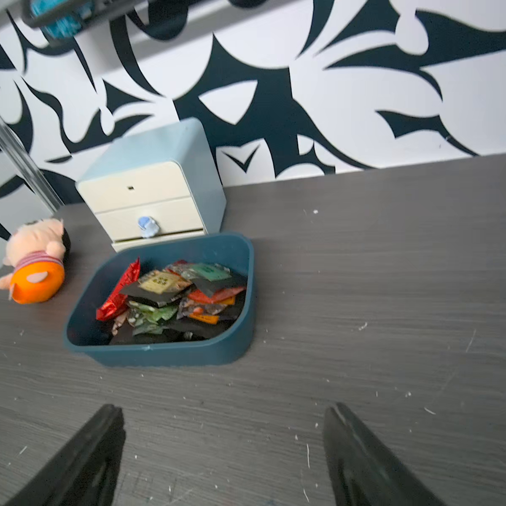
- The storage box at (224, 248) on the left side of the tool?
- yes
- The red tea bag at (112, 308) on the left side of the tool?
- yes
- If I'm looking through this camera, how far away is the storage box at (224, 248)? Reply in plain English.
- 39.8 centimeters from the camera.
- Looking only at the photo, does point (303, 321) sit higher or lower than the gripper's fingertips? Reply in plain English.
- Point (303, 321) is higher in the photo.
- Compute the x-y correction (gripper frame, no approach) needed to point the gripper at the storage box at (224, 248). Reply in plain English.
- Shift 1.3 centimeters to the left and 8.2 centimeters down.
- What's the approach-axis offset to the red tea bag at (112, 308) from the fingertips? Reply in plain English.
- Approx. 24.6 centimeters.
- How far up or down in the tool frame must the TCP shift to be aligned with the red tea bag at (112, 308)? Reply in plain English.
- In the gripper's own frame, the vertical correction needed to align with the red tea bag at (112, 308) is 14.1 centimeters down.
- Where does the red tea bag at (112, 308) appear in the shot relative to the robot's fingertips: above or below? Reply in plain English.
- In the shot, the red tea bag at (112, 308) is above the robot's fingertips.
